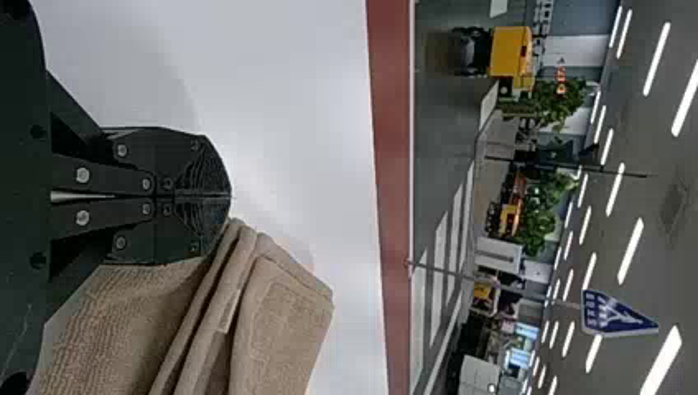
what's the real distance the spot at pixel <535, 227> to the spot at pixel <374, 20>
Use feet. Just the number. 31.7
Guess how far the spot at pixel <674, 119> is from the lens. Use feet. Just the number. 16.9
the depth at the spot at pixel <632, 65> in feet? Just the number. 27.4
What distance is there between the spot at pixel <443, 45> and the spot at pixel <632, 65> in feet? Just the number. 24.8
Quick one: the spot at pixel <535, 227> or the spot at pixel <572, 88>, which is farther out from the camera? spot at pixel <535, 227>
